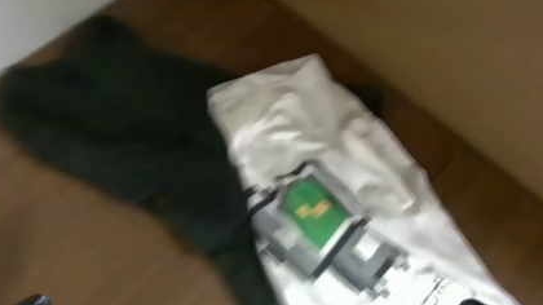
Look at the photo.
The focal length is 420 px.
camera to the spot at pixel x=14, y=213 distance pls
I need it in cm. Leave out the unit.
38.3
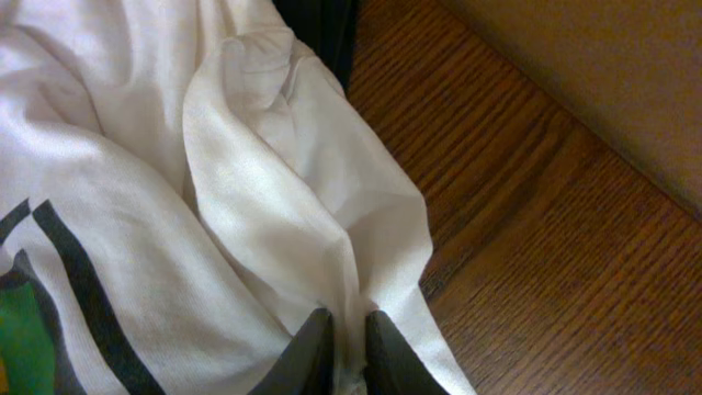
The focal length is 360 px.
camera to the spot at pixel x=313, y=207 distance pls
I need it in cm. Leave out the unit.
10.5
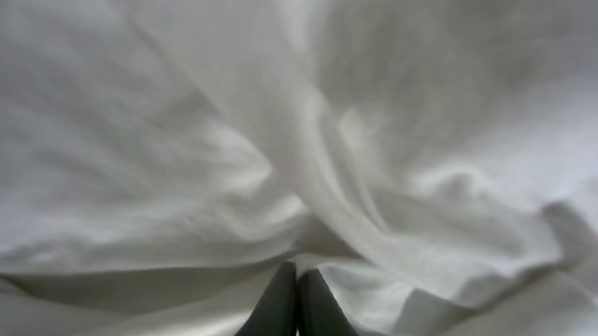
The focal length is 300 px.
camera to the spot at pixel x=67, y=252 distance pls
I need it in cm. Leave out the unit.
11.1
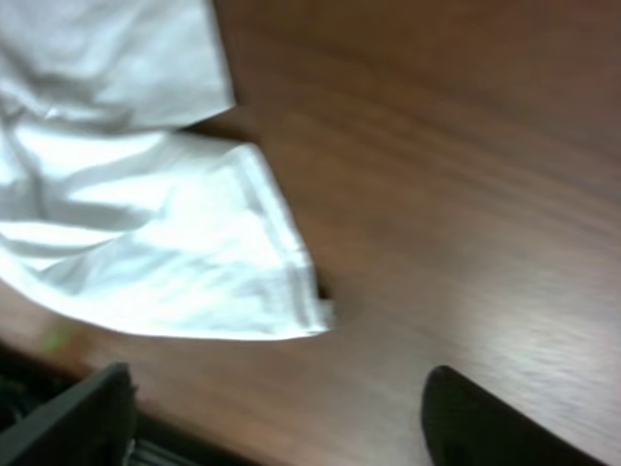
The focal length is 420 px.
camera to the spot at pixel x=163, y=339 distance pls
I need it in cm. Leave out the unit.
35.4
